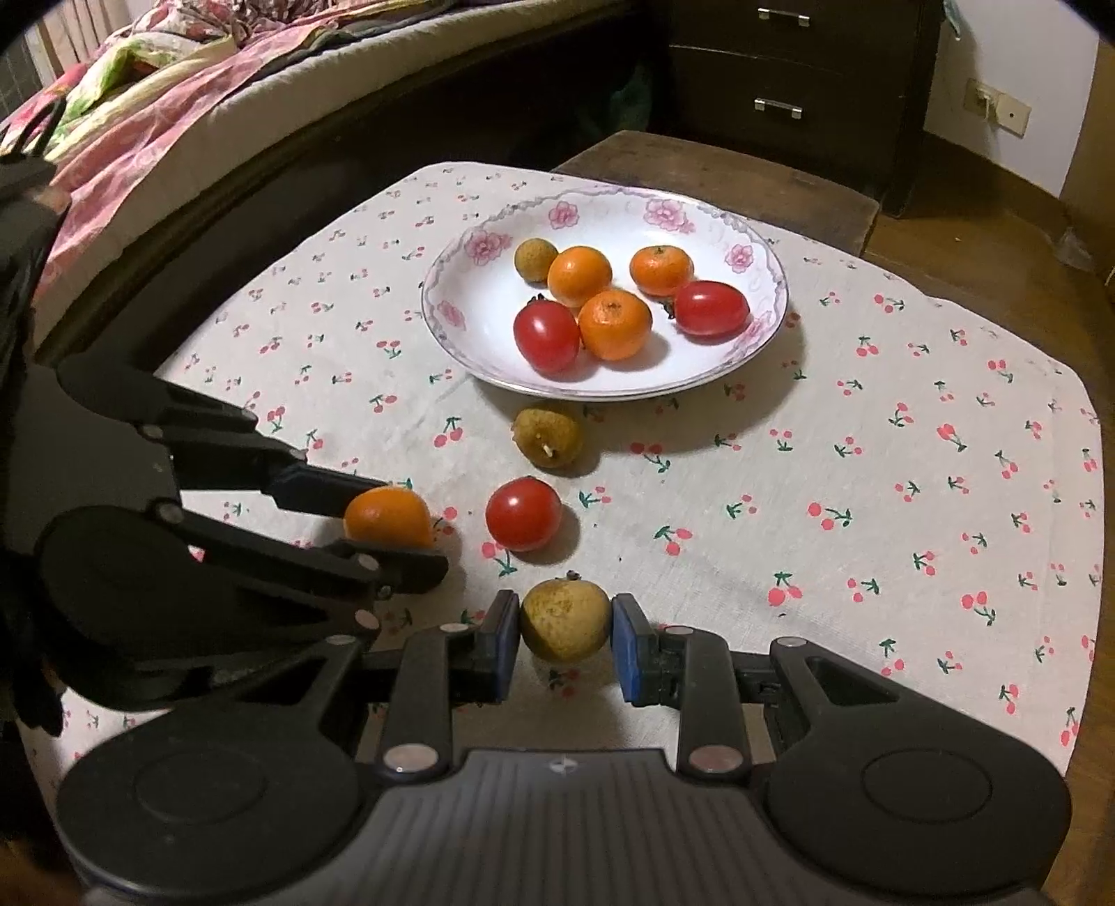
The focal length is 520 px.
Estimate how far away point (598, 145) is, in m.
0.447
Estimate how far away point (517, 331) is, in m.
0.237
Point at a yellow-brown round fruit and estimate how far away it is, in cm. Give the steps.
Pixel: (551, 438)
Opposite edges: (512, 430), (581, 448)
Apparent span = √((581 − 512)² + (448 − 430)²) = 71 px
Actual span ≈ 2.9 cm
Depth = focal length × actual span / apparent span = 520 × 2.9 / 71 = 21.2 cm
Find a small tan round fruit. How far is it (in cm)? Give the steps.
Pixel: (566, 615)
Opposite edges: (554, 579), (578, 660)
Apparent span = √((578 − 554)² + (660 − 579)²) = 84 px
Actual span ≈ 2.4 cm
Depth = focal length × actual span / apparent span = 520 × 2.4 / 84 = 14.9 cm
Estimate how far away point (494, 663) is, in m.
0.101
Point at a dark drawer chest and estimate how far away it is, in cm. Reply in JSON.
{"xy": [819, 86], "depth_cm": 65.3}
